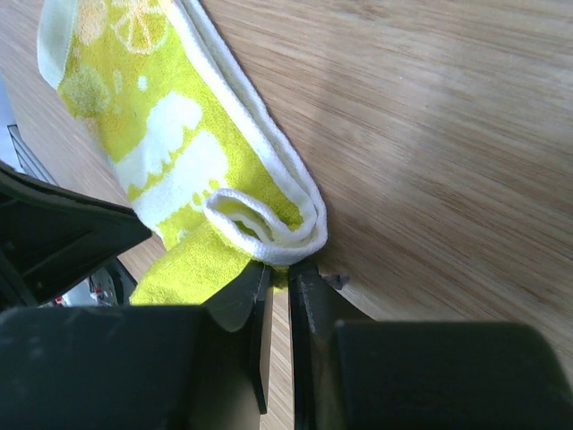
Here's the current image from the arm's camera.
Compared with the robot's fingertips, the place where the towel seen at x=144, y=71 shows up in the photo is higher.
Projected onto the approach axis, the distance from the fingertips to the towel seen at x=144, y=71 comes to 7 cm.
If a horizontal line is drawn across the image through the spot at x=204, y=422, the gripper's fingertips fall above it.
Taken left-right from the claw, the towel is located 6 cm to the left.
